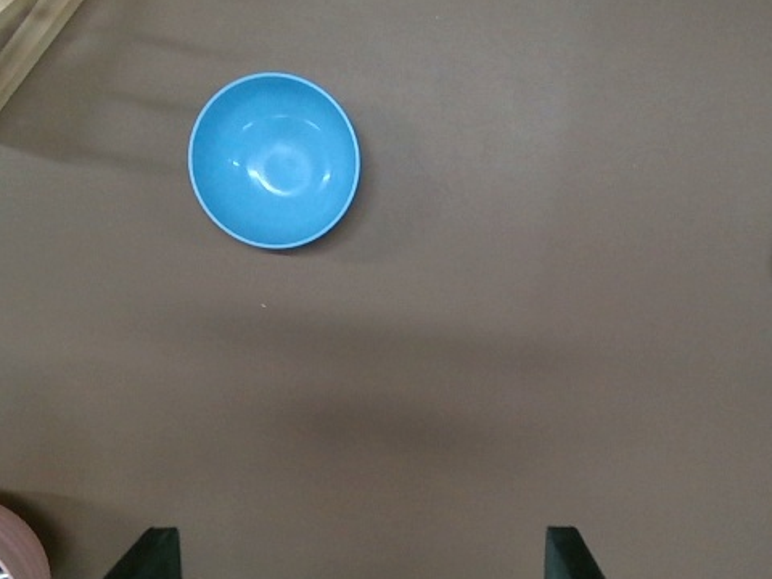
State the distance between the gripper fingertips and the blue bowl at column 272, row 150. Answer in a sentence.
Measured from the fingertips, the blue bowl at column 272, row 150 is 16.3 inches away.

